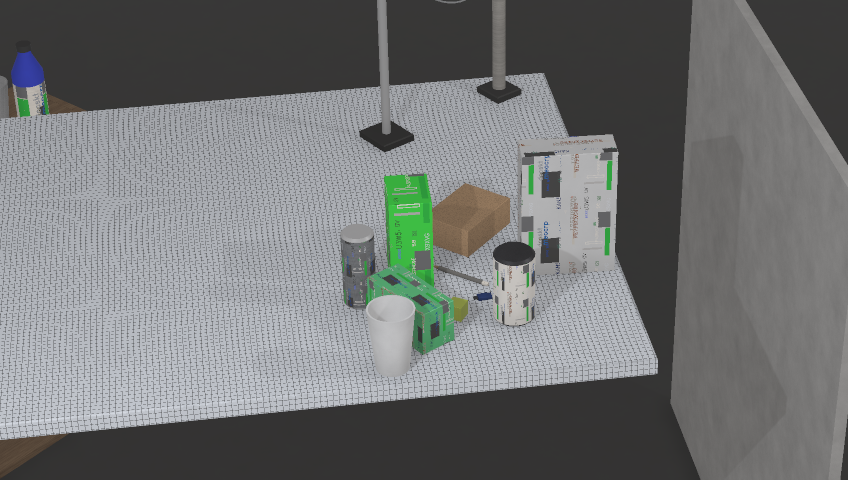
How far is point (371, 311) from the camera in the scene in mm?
3026

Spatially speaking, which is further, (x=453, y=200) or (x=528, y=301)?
(x=453, y=200)

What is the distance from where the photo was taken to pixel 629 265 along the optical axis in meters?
4.812

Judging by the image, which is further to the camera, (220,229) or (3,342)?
(220,229)

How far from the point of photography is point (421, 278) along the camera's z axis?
127.11 inches

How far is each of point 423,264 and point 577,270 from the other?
0.843 ft

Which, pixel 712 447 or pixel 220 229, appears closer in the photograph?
pixel 220 229

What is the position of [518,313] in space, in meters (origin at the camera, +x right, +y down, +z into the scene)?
(0.148, 0.115, 3.129)

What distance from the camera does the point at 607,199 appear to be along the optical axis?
3.198m

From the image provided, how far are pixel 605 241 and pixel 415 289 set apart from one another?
13.50 inches

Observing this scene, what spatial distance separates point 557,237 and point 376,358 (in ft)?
1.288

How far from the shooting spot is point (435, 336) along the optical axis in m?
3.089

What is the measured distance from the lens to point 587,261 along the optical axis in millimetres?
3259

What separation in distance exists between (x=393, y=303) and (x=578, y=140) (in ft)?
1.357

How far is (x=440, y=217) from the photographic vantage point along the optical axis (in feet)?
10.915

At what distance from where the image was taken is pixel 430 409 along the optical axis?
4353mm

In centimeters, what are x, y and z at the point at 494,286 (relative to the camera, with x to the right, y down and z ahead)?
(11.0, 7.3, 312.6)
